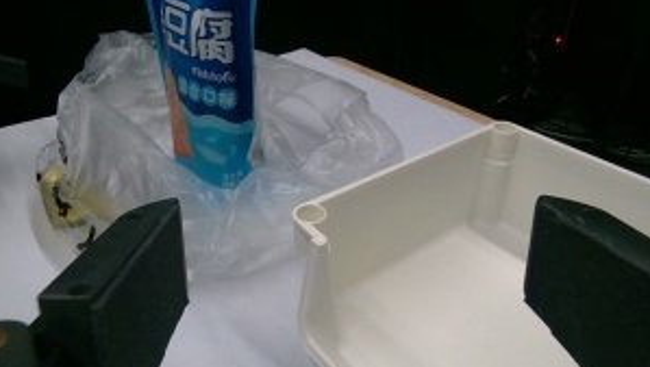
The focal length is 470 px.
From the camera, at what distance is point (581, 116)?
1.98 meters

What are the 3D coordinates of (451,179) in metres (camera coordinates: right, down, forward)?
(0.089, -0.003, 0.336)

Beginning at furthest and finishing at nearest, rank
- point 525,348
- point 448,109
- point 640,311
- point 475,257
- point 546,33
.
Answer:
point 546,33, point 448,109, point 475,257, point 525,348, point 640,311

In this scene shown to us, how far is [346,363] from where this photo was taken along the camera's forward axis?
270mm

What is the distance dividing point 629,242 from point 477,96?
1.78 metres

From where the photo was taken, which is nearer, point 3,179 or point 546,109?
point 3,179

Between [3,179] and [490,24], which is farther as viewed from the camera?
[490,24]

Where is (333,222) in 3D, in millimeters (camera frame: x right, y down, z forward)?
(5, 23, 279)

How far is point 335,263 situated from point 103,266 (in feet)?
0.77

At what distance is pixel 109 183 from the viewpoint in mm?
309

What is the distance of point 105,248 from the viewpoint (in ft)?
0.25

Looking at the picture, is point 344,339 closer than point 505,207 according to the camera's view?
Yes

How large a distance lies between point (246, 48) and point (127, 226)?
263mm

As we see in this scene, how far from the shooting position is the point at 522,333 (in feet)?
0.95

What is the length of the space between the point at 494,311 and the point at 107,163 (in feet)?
0.91

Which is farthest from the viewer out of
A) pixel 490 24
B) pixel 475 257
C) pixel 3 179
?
pixel 490 24

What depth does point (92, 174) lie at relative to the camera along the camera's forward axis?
0.33m

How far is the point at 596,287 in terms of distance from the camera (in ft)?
0.26

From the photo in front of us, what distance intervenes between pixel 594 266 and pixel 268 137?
401mm

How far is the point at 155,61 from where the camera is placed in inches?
18.29

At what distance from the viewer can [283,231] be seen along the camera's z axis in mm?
319

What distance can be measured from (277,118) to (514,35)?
1509 millimetres

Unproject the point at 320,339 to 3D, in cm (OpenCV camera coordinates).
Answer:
(-0.3, 8.7, 26.1)
